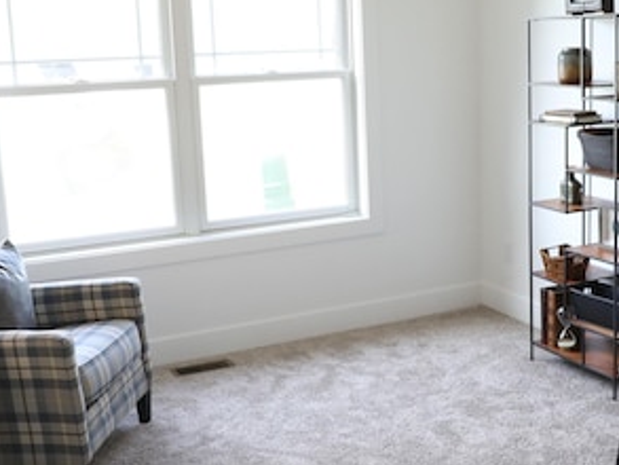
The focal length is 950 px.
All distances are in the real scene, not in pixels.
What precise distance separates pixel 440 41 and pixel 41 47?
197 centimetres

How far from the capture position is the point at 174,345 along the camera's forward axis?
459 cm

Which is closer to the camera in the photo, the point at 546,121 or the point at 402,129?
the point at 546,121

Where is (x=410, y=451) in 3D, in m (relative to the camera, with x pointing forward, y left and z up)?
(3.48, -0.37, -0.81)

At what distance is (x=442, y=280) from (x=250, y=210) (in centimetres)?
114

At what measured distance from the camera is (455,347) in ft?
14.9

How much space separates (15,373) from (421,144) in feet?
8.30

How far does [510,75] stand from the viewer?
478 centimetres

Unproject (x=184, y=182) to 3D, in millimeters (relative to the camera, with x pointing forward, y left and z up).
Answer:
(4641, 590, 239)

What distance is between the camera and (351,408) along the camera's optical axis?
12.8 feet

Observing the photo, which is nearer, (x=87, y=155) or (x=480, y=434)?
(x=480, y=434)

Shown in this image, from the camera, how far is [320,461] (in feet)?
11.3

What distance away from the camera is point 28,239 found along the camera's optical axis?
443 cm

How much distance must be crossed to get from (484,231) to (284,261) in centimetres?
116

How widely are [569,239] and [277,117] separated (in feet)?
5.20

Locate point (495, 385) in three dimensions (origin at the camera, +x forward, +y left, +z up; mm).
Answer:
(4033, -802, -662)

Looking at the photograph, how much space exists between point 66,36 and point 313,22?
121 centimetres

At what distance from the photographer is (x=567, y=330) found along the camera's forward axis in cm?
416

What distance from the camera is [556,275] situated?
167 inches

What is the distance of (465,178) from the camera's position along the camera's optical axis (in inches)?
202
